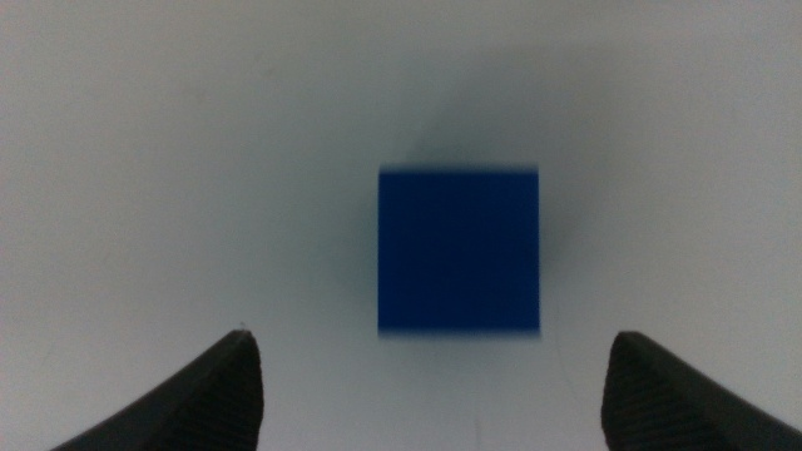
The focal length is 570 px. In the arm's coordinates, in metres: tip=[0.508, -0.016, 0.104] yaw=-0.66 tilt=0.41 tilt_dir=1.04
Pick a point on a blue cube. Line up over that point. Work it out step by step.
Blue cube: at (458, 252)
Spot straight below the gripper: (433, 338)
Offset right in the picture ≈ 0.008 m
Offset up in the picture ≈ 0.026 m
Picture right, in the arm's axes = (cos(yaw), sin(yaw)) = (cos(-0.66), sin(-0.66)) = (0.790, -0.613)
Picture up, in the arm's axes = (-sin(yaw), cos(yaw)) = (0.613, 0.790)
Move = offset right × picture right + offset up × picture up = 0.008 × (0.790, -0.613) + 0.026 × (0.613, 0.790) = (0.022, 0.016) m
Goal = tip + move = (0.508, -0.016) + (0.022, 0.016) = (0.530, 0.000) m
Length of the move = √(0.022² + 0.016²) = 0.027 m
Lined up to begin with (within 0.02 m)? 0.027 ≥ 0.02, so no
